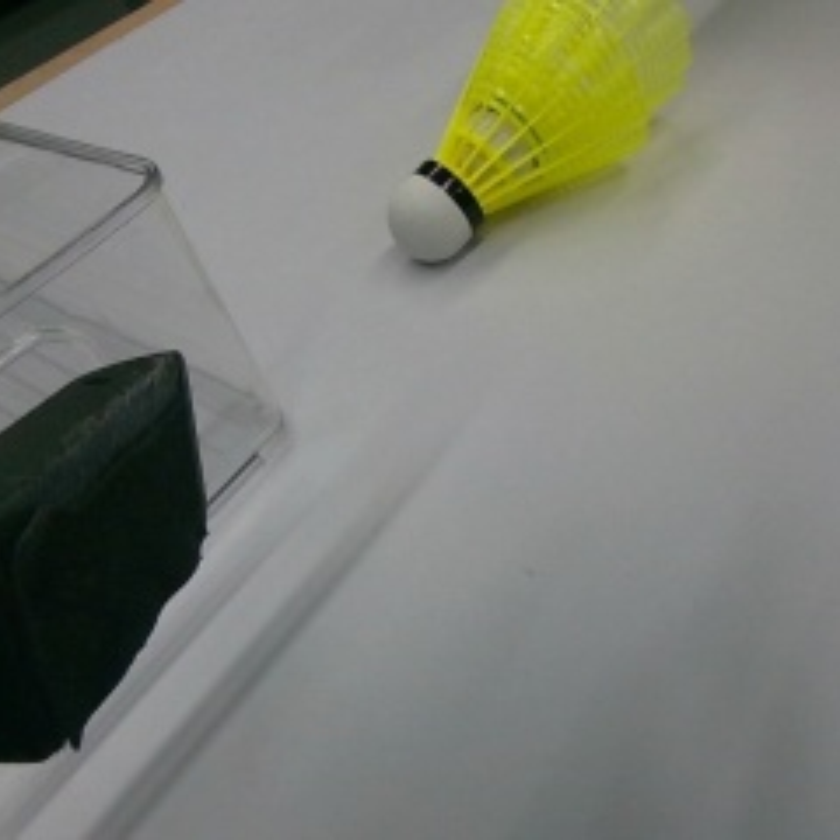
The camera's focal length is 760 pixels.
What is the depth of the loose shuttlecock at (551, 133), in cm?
24.4
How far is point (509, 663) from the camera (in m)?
0.150
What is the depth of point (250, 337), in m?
0.235
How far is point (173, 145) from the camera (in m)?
0.337
